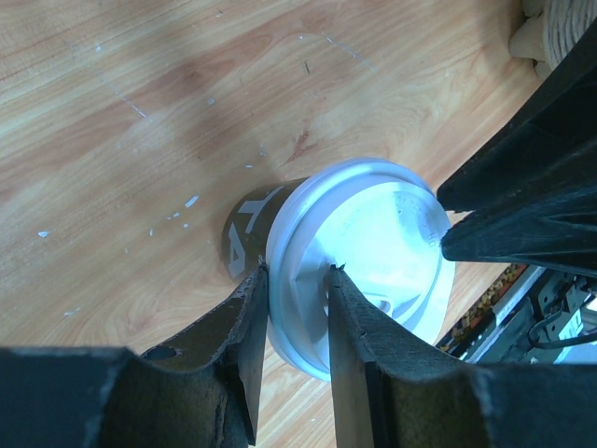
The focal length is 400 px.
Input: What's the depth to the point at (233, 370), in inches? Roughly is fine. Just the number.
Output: 3
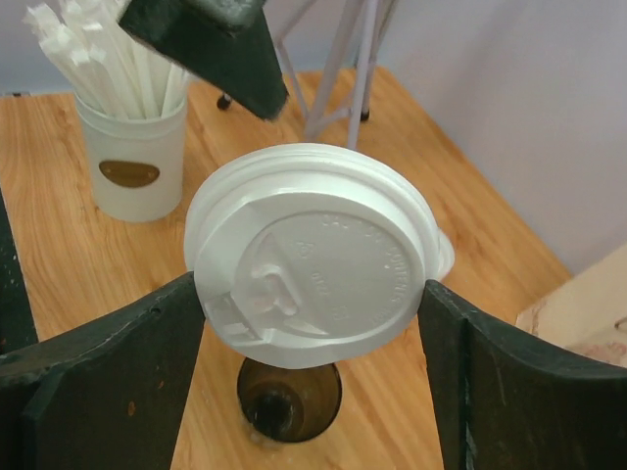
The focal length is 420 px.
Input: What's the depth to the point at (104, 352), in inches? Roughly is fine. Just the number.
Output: 3
